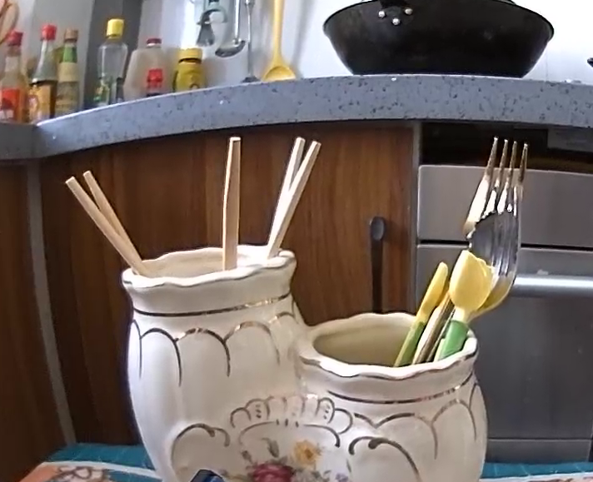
If I'm looking through this camera, how far away is the spot at (420, 146)?
A) 48.4 cm
B) 22.5 cm
A
depth of the spot at (159, 112)
A) 100.8 cm
B) 26.8 cm
C) 51.9 cm
C
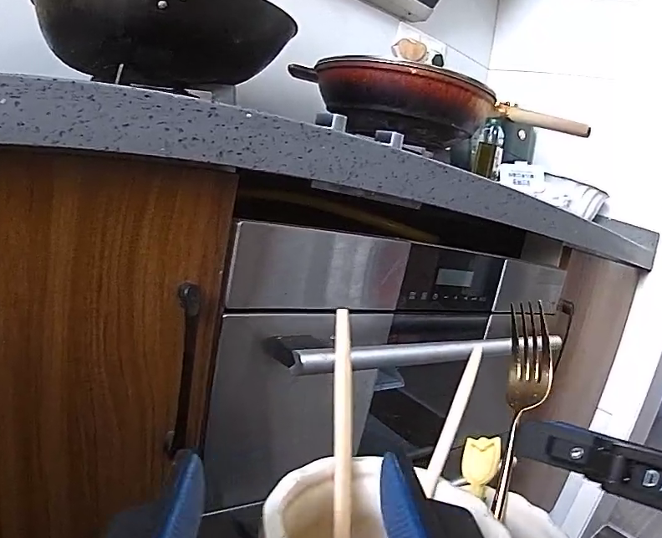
If I'm looking through this camera, how far away is the spot at (223, 484)?
A) 45.6 cm
B) 12.1 cm
C) 23.5 cm
A
depth of the spot at (136, 385)
A) 37.6 cm
B) 61.5 cm
C) 100.6 cm
A
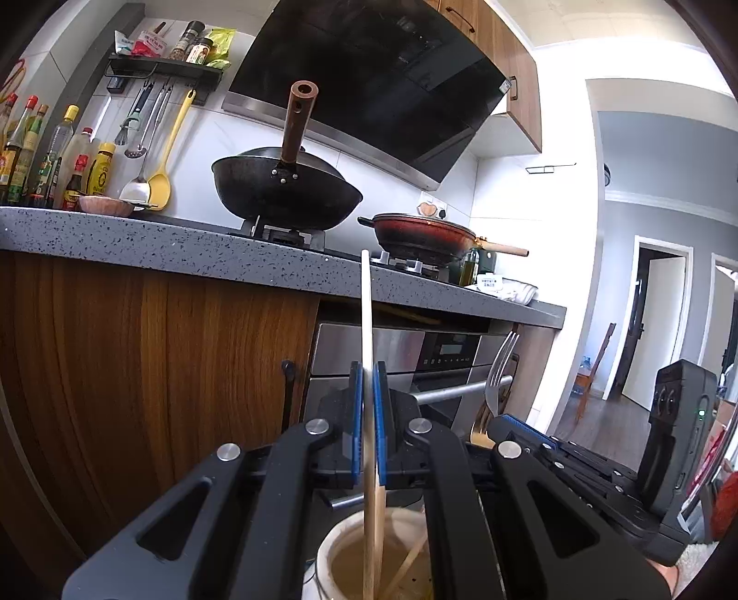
If I'm looking through this camera, how far away is the spot at (231, 106)?
A) 62.5 cm
B) 133.4 cm
C) 284.7 cm
A
depth of the spot at (290, 179)
A) 94.2 cm
B) 22.1 cm
C) 45.6 cm
D) 194.5 cm
C
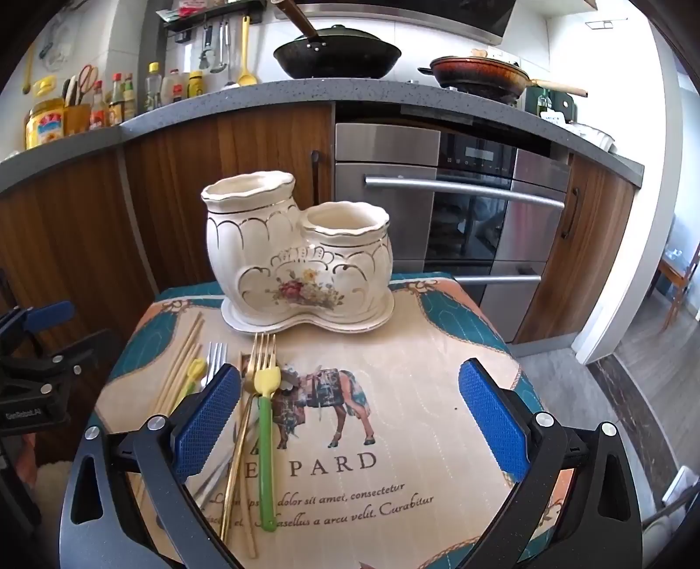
If I'm looking through this camera, how far away is the spot at (558, 358)?
A) 39.4 cm
B) 85.7 cm
B
depth of the spot at (361, 86)
A) 35.8 cm
B) 18.6 cm
A
